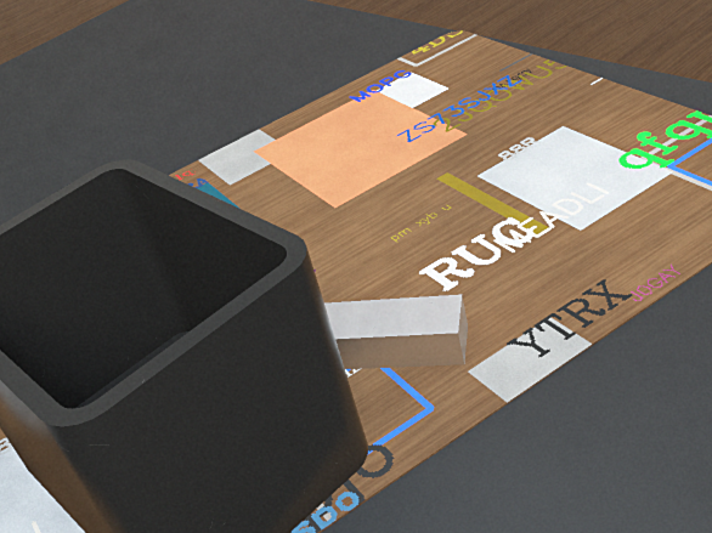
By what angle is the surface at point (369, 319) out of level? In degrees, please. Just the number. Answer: 0
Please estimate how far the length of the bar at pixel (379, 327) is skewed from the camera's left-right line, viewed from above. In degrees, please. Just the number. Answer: 9
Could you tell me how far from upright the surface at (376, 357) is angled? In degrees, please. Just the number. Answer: 0
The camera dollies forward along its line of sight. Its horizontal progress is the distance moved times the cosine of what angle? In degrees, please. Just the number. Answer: 36
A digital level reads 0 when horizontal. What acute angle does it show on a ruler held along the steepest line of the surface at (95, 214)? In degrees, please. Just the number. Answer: 90
